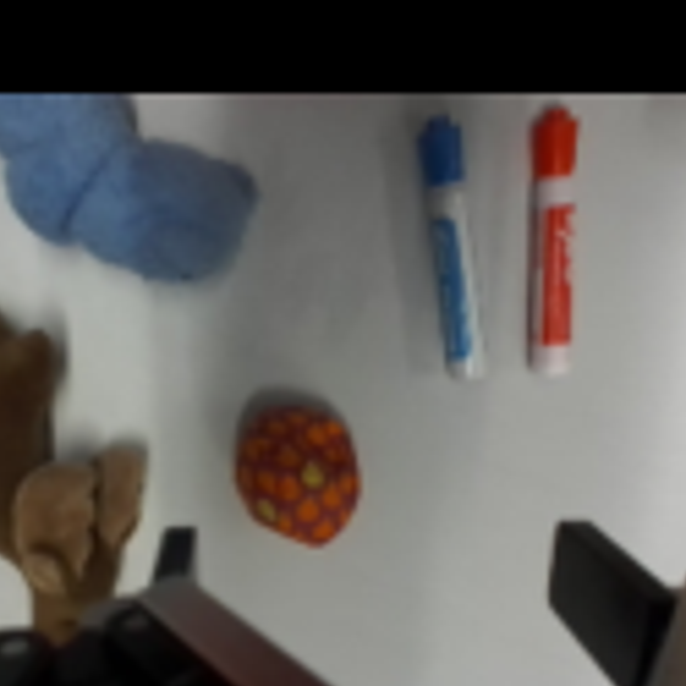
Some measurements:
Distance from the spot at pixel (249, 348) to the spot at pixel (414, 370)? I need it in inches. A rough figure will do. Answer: Best guess: 3 in.
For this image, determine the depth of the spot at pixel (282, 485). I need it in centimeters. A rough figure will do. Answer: It's roughly 31 cm from the lens.
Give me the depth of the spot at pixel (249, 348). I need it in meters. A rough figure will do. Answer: About 0.35 m from the camera.
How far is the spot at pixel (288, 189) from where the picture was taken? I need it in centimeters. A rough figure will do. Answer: 34 cm.
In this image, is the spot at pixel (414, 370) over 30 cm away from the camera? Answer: yes
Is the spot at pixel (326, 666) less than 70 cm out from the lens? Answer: yes
